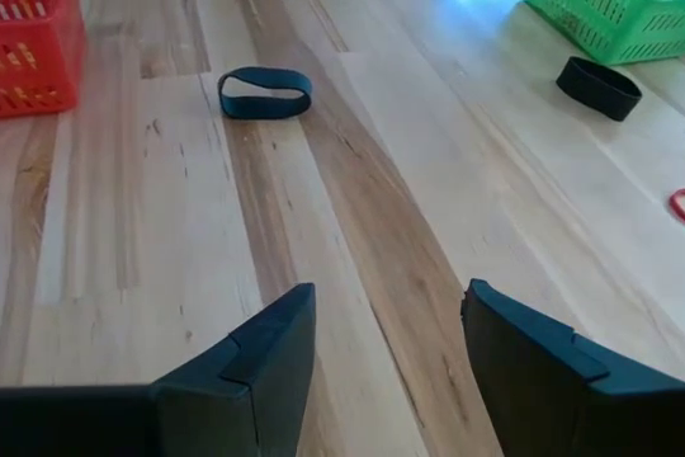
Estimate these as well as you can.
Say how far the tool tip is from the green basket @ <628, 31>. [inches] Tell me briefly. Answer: approx 12.0 in
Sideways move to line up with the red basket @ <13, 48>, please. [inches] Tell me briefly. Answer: Roughly 6.9 in to the left for the red basket @ <13, 48>.
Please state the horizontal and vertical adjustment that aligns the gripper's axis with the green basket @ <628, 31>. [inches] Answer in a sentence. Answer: To center the green basket @ <628, 31> on the tool axis, the gripper moves 7.3 in to the right and 3.4 in up.
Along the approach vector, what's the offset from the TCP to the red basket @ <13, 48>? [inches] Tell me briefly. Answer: Estimated 4.6 in.
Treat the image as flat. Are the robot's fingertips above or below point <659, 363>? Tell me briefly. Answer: In the image, the robot's fingertips are above point <659, 363>.
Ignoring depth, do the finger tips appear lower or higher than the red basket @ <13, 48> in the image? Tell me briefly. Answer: In the image, the finger tips appear lower than the red basket @ <13, 48>.
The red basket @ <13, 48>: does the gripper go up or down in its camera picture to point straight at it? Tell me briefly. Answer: Up, as the camera sees it.
